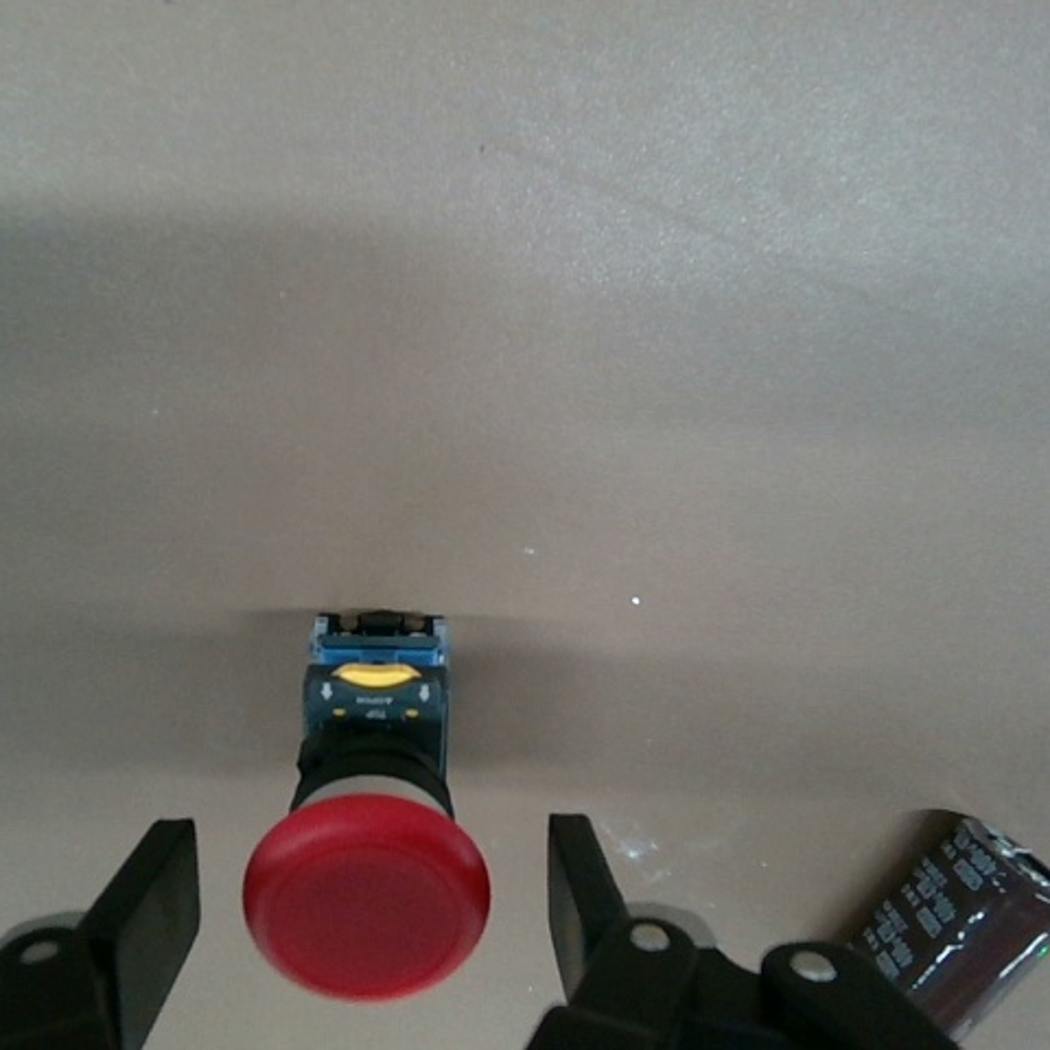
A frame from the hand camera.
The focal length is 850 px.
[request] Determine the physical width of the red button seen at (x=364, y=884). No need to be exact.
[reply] 0.04m
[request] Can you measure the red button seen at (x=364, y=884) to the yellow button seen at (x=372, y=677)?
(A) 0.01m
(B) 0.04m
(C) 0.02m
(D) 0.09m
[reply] B
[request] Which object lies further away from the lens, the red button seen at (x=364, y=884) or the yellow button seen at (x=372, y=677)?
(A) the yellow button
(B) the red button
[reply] A
